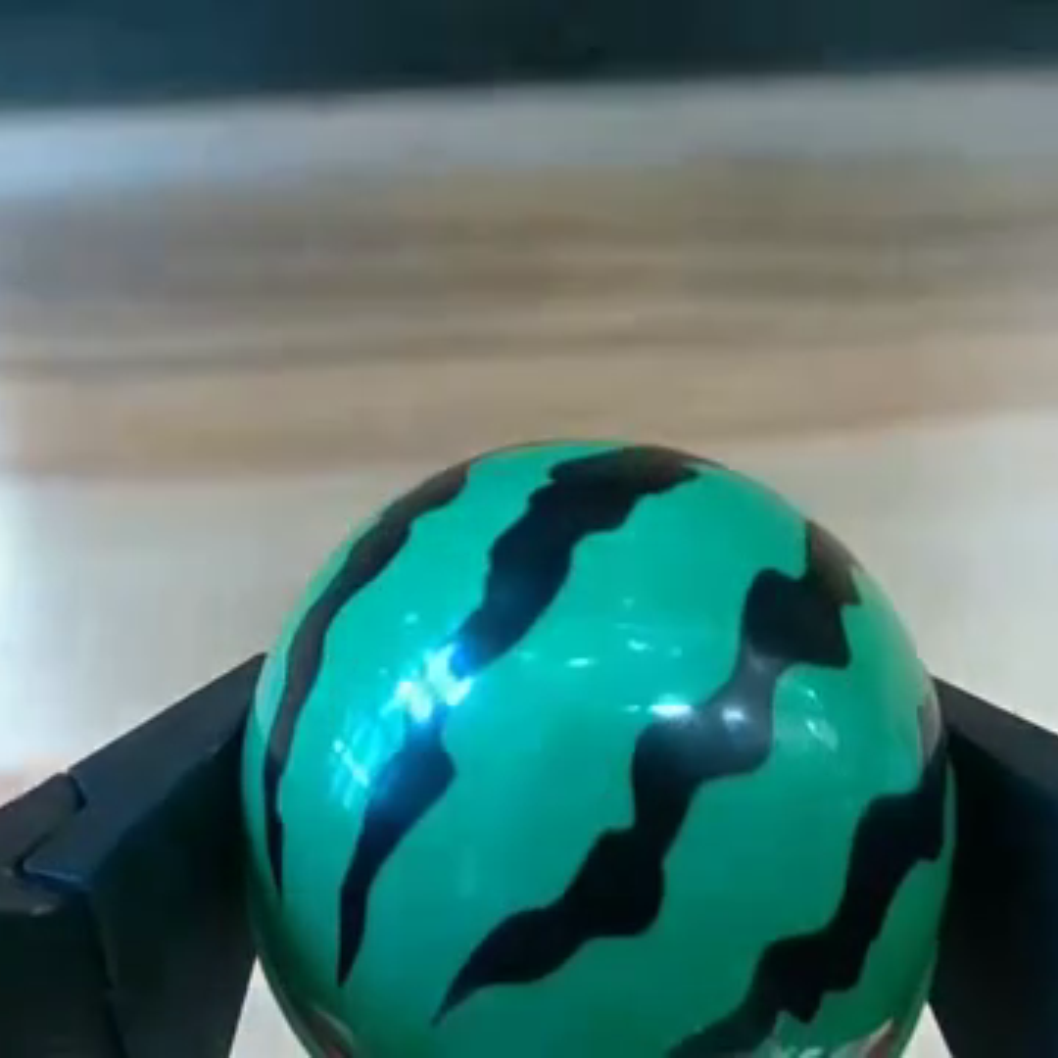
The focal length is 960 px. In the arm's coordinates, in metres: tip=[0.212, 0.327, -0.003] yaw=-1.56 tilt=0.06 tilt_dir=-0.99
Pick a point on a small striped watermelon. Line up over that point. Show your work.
Small striped watermelon: at (601, 747)
Going straight down, the gripper lands at: (589, 703)
Offset right in the picture ~ -0.006 m
Offset up in the picture ~ 0.020 m (measured parallel to the ground, though from here the point appears below the landing spot)
Picture right, in the arm's axes = (cos(yaw), sin(yaw)) = (cos(-1.56), sin(-1.56)) = (0.011, -1.000)
Picture up, in the arm's axes = (-sin(yaw), cos(yaw)) = (1.000, 0.011)
Move = offset right * picture right + offset up * picture up = -0.006 * (0.011, -1.000) + 0.020 * (1.000, 0.011) = (0.020, 0.006) m
Target = tip + move = (0.212, 0.327) + (0.020, 0.006) = (0.232, 0.333) m
Length of the move = sqrt(0.020**2 + 0.006**2) = 0.021 m
Lined up already (within 0.02 m)? 0.021 >= 0.02, so no
